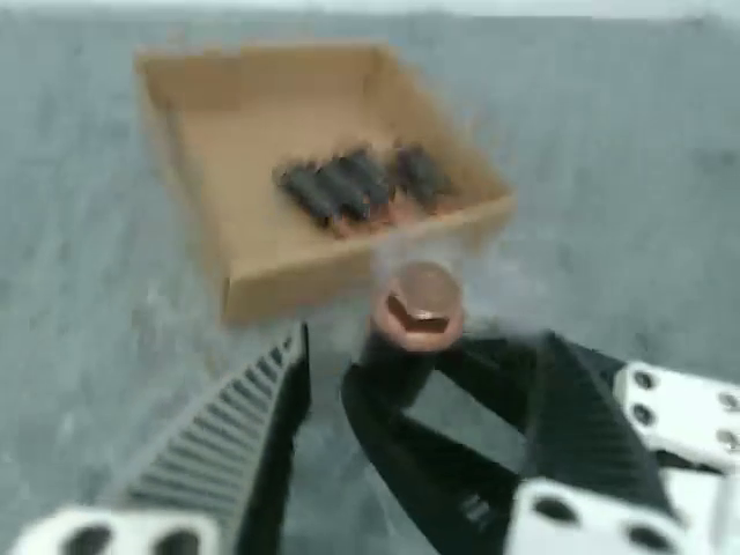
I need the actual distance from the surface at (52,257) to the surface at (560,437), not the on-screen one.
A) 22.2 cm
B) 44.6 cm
A)
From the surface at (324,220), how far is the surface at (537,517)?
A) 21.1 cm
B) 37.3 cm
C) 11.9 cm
A)
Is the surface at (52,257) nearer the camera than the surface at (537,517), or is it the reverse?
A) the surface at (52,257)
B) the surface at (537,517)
B)
